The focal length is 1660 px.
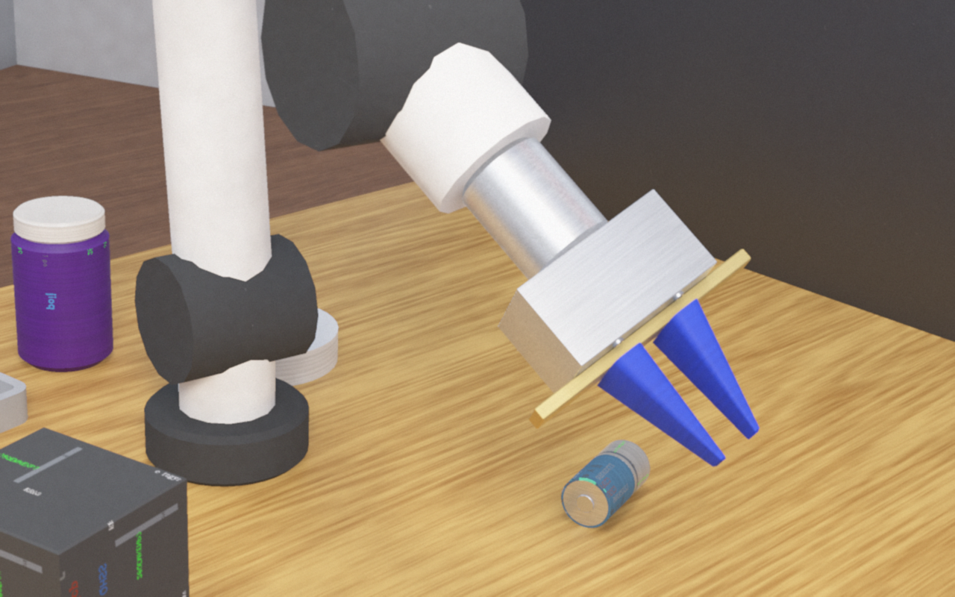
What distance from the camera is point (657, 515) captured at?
1026 millimetres

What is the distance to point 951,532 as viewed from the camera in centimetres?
102.3

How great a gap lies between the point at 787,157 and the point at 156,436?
0.605 m

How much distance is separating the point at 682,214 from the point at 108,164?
10.088ft

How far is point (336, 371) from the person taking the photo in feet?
3.937

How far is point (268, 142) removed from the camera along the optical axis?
14.951 ft

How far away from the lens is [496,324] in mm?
1294

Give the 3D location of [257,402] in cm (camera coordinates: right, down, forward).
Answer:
(-13.8, 6.5, 104.2)

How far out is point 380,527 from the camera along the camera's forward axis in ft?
3.268

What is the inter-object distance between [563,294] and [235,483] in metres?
0.421

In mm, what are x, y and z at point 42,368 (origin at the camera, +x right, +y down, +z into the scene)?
(-307, 49, 1173)

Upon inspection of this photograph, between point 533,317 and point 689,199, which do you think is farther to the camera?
point 689,199

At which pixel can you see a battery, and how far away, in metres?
(605,483), 0.997 metres

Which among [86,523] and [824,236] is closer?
[86,523]

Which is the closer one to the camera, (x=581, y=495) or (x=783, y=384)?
(x=581, y=495)

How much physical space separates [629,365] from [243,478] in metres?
0.423

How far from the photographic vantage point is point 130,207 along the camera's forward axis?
401.0 cm

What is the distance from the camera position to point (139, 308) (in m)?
1.042
